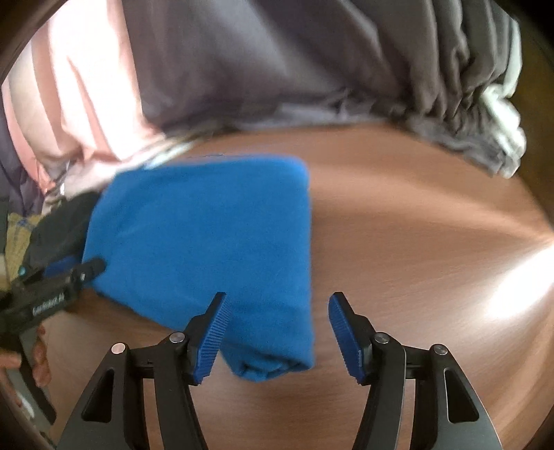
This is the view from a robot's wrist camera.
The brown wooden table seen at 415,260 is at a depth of 17.7 centimetres.
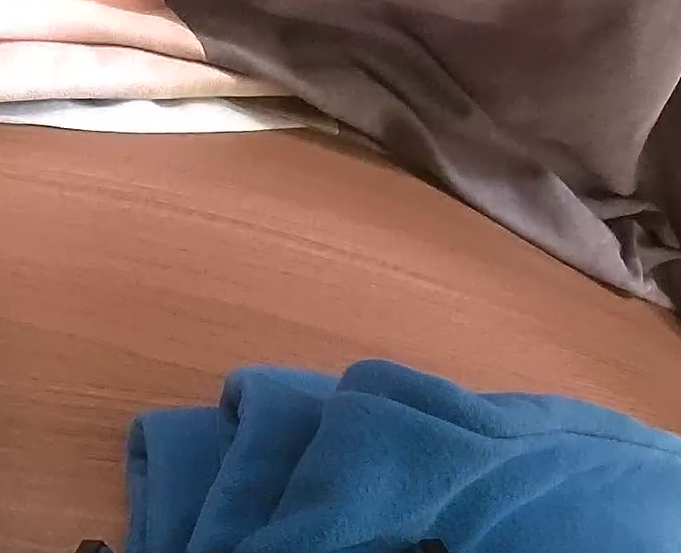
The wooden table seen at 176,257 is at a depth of 18.7 centimetres.
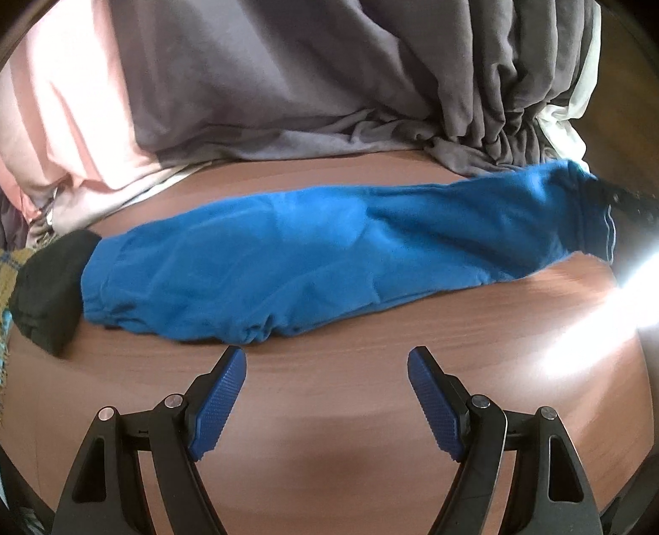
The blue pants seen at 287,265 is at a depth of 23.7 centimetres.
